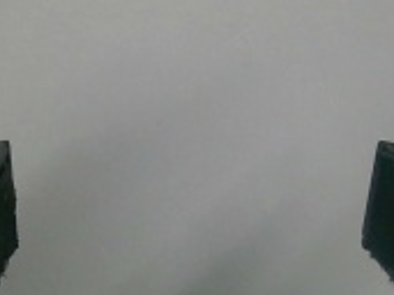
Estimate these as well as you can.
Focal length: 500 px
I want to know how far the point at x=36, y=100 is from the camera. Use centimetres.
From the viewpoint of this photo, the point at x=36, y=100 is 18.6 cm away.

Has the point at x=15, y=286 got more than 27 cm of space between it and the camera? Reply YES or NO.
NO

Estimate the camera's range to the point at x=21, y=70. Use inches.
The distance from the camera to the point at x=21, y=70 is 7.6 in.

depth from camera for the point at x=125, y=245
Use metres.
The point at x=125, y=245 is at a depth of 0.161 m.

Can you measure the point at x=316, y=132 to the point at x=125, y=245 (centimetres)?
The distance of the point at x=316, y=132 from the point at x=125, y=245 is about 8.6 cm.

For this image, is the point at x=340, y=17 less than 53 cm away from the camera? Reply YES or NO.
YES

